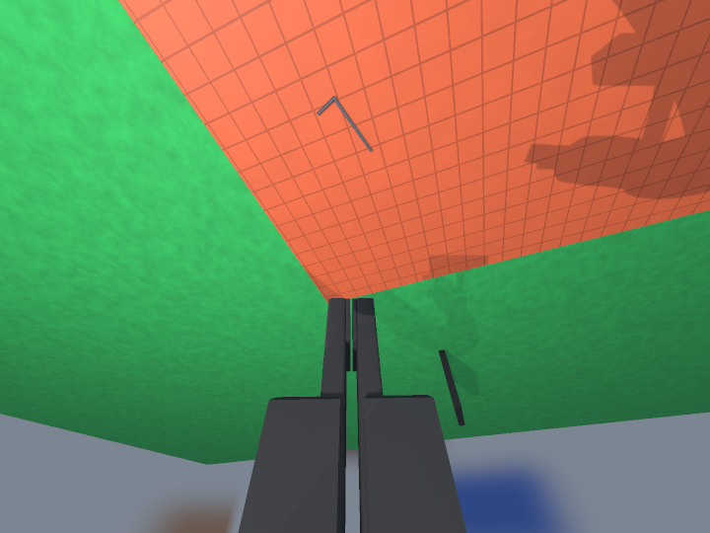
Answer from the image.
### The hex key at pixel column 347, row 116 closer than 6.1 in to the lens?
no

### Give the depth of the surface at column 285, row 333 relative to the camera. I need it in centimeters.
170.8 cm.

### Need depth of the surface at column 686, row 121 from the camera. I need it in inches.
That's 12.2 in.

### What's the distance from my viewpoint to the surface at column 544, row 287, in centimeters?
Depth: 143.3 cm.

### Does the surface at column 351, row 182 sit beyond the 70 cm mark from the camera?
no

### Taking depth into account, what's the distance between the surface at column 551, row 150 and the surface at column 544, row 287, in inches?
About 55.2 in, straight-line.

